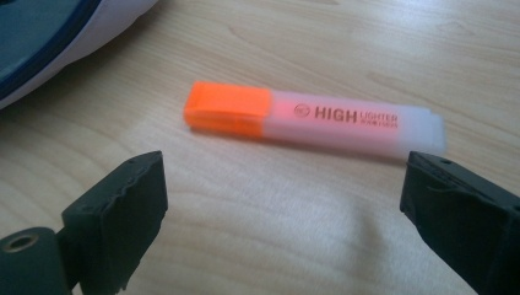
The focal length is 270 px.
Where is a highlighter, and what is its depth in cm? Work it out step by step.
Location: (313, 116)
Edge pixels: (184, 107), (445, 138)
Apparent span = sqrt((445 - 184)**2 + (138 - 107)**2) = 263 px
Real span ~ 12.1 cm
Distance from the camera = focal length * real span / apparent span = 270 * 12.1 / 263 = 12.4 cm
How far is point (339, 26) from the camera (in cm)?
17.0
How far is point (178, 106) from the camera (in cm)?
14.6
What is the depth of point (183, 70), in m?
0.16
